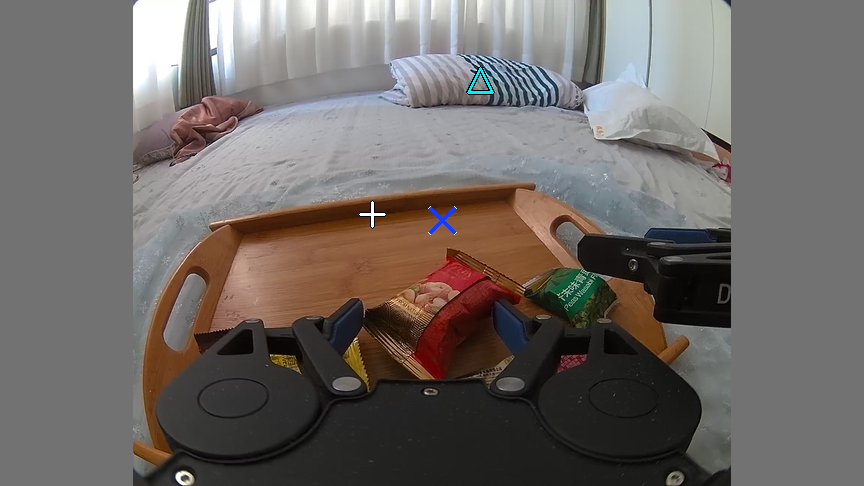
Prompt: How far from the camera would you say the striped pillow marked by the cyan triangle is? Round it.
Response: The depth is 95 centimetres.

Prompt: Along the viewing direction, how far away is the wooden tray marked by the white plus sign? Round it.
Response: It's 28 centimetres away.

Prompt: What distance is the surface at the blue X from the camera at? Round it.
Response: That's 27 centimetres.

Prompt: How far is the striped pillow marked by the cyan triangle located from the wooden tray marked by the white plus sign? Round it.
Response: Around 92 centimetres.

